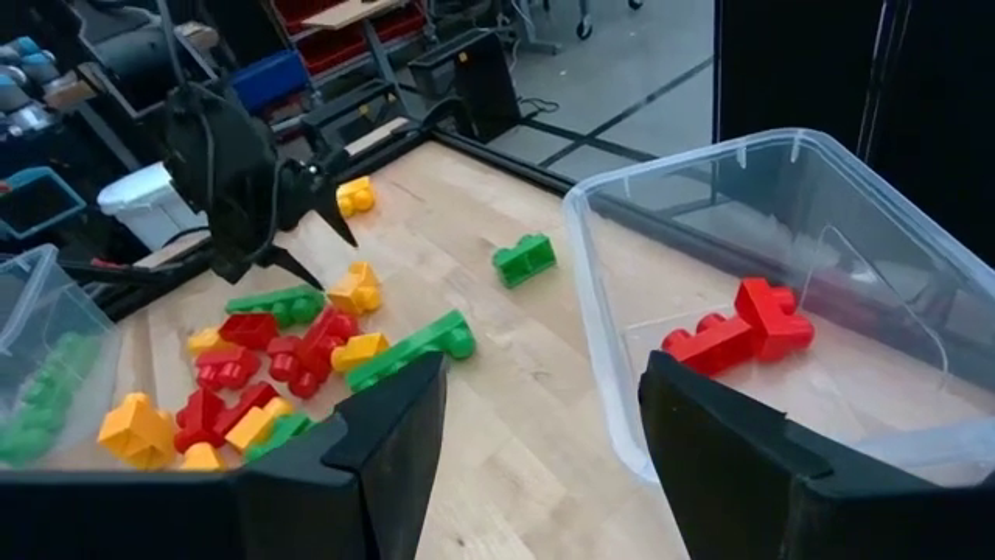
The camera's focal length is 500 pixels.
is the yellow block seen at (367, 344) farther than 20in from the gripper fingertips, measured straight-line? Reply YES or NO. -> NO
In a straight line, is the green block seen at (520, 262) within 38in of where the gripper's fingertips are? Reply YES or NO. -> YES
